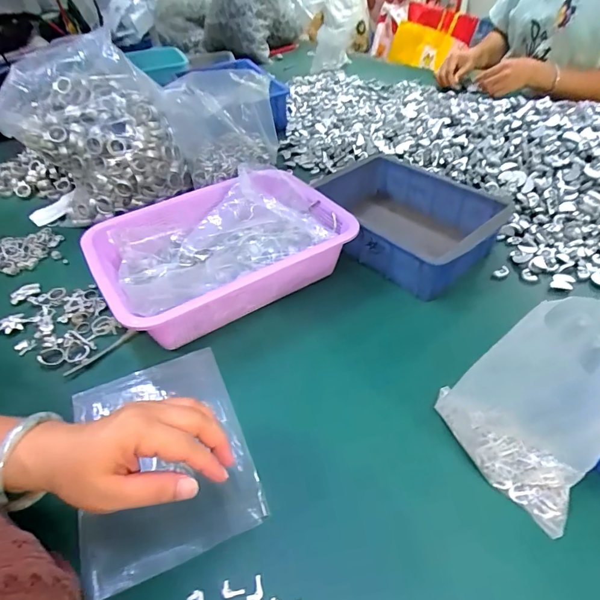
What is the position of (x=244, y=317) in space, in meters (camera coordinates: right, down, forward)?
(-0.069, 0.021, 0.504)

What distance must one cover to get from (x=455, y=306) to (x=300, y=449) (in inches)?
10.03

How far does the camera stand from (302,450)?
0.384 meters

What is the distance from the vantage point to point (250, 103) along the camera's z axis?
65.6 cm

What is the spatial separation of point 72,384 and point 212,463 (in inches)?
9.38

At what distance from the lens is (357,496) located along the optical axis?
350mm

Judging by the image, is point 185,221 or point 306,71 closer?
point 185,221

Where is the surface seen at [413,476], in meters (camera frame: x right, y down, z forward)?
(0.100, 0.156, 0.357)

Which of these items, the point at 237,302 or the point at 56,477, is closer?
the point at 56,477

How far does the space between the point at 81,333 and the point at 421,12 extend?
1.975 metres

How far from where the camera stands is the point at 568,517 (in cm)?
32.2

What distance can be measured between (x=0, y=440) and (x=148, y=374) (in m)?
0.168

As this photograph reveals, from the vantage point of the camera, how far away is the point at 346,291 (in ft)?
1.756

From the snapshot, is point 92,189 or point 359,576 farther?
point 92,189

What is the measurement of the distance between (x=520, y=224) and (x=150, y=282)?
0.523 metres

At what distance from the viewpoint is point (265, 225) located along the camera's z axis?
52.3 cm

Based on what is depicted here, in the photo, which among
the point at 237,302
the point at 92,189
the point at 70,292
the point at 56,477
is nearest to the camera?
the point at 56,477

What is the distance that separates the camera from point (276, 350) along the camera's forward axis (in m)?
0.473

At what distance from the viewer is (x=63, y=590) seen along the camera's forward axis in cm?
24.3

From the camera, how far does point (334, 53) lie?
1127 millimetres

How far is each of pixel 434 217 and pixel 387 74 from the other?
2.218ft

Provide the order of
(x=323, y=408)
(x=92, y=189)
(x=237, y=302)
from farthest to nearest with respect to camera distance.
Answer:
(x=92, y=189) > (x=237, y=302) > (x=323, y=408)

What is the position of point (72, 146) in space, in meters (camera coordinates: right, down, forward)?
(-0.325, -0.220, 0.580)
